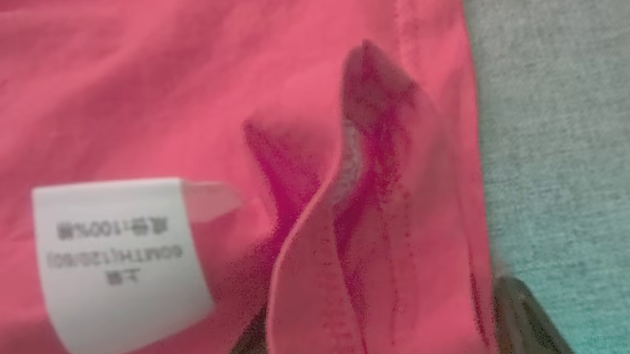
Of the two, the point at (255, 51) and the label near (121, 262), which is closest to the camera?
The label near (121, 262).
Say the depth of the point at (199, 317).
Roughly 3.5 in.
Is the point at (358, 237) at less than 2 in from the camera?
No.
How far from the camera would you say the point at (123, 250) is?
Roughly 3.3 in.
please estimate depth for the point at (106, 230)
Roughly 3.3 in.
